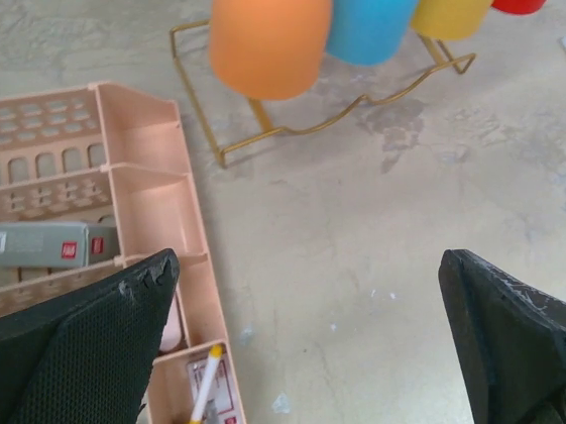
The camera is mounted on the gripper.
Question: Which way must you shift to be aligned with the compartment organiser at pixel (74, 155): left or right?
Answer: left

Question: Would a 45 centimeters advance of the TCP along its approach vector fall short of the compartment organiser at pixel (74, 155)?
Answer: no

